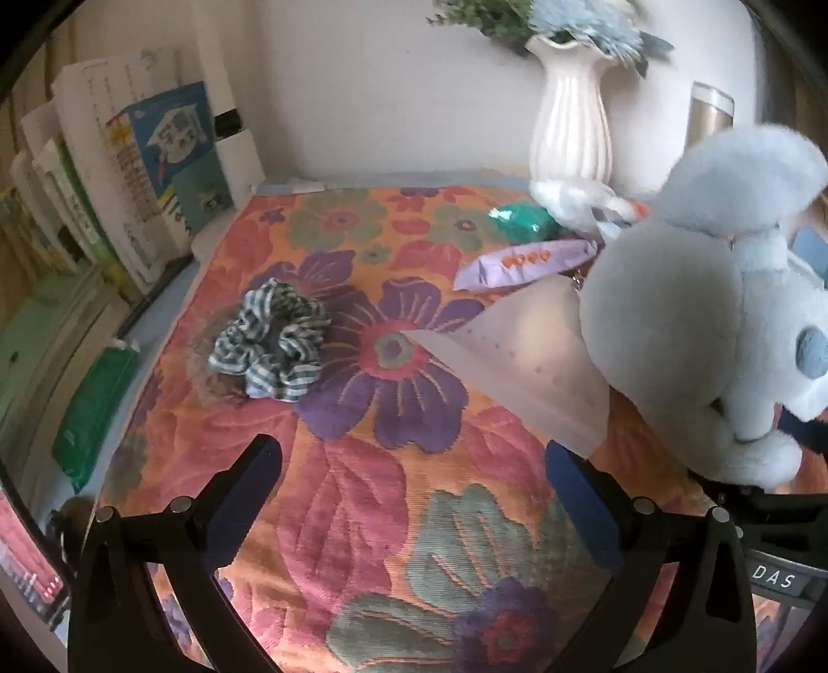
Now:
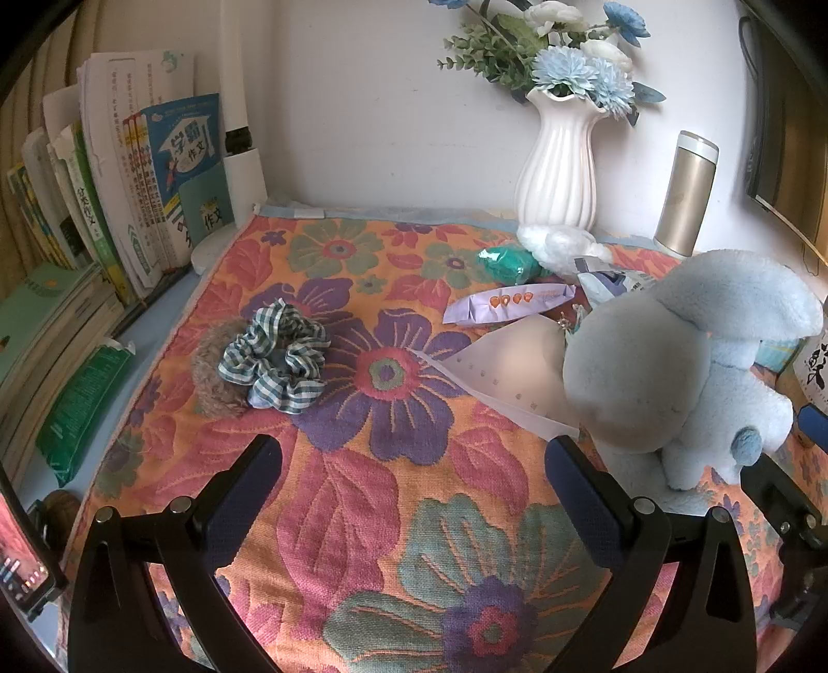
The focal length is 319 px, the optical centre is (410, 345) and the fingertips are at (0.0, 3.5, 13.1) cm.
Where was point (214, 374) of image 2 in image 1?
[206, 365]
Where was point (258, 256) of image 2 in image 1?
[257, 237]
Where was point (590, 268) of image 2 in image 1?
[608, 218]
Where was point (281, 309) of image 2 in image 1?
[271, 289]
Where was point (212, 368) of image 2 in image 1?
[204, 359]
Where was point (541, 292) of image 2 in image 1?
[559, 250]
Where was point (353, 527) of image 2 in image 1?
[357, 524]
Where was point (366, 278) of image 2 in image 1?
[369, 248]
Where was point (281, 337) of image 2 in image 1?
[277, 318]
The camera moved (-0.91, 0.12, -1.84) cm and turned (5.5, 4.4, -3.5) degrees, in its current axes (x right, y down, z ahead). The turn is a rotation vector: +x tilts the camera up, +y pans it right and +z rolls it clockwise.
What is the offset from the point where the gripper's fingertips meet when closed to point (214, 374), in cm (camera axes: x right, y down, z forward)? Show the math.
In image 1: (206, 365)
Lens distortion: too large to triangulate
Depth by eye ~ 14.2 cm
Right of the camera ~ -10.1 cm
Down from the camera ~ 1.5 cm
From the fingertips = (right, down, depth) - fingertips = (-10.1, 1.5, 14.2) - (0.0, 3.5, 13.1) = (-10.1, -2.0, 1.1) cm
Between the fingers? no
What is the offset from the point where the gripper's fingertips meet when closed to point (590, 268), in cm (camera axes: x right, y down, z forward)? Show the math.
In image 1: (608, 218)
Lens distortion: too large to triangulate
Depth by eye ~ 16.1 cm
Right of the camera ~ 10.5 cm
Down from the camera ~ -4.5 cm
From the fingertips = (right, down, depth) - fingertips = (10.5, -4.5, 16.1) - (0.0, 3.5, 13.1) = (10.5, -8.0, 3.0) cm
Between the fingers? no
